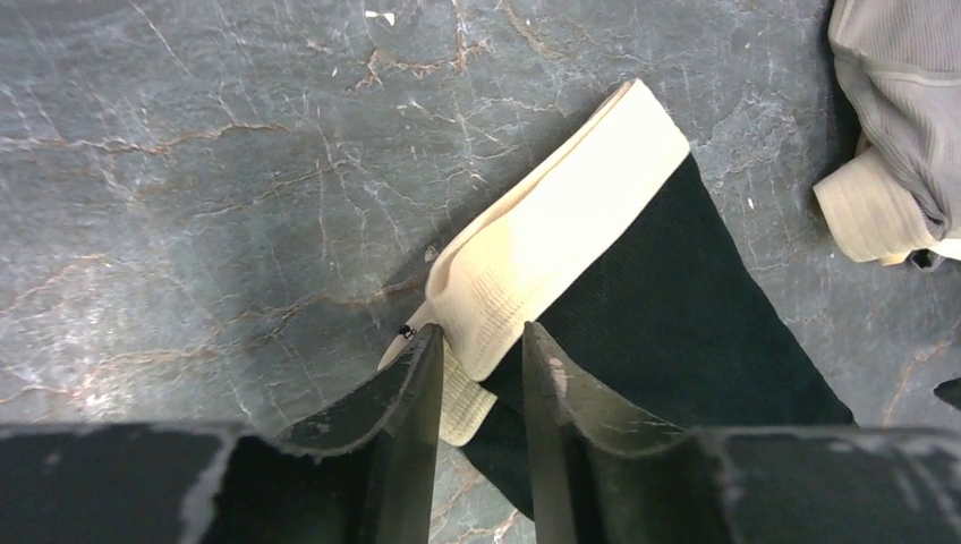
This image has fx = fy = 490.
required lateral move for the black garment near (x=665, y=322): Right.
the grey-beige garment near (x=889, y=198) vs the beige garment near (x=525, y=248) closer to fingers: The beige garment.
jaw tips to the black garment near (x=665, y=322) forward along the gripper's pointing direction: 3.0 cm.
